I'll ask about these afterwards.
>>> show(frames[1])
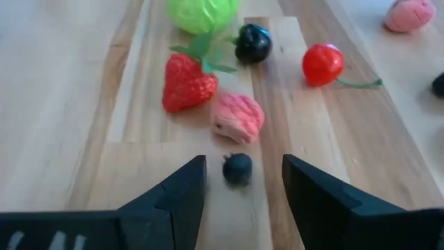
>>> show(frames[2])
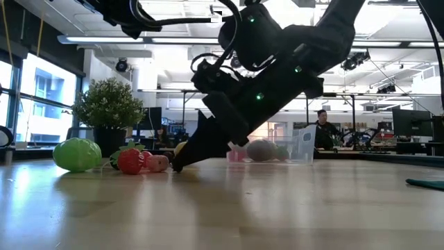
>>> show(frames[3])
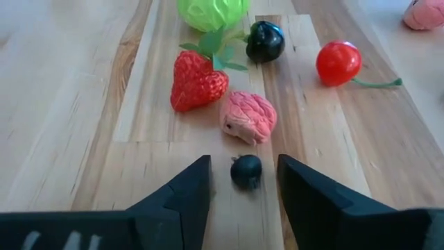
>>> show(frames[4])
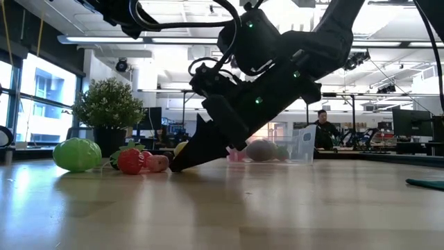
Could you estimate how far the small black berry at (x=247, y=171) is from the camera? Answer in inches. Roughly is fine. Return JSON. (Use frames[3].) {"estimate_in": 4}
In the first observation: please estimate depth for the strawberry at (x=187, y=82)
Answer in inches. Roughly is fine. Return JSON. {"estimate_in": 5}
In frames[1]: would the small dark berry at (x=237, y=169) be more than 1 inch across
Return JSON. {"estimate": false}
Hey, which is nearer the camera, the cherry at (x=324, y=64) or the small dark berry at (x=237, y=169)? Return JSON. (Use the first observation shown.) {"estimate": "small dark berry"}
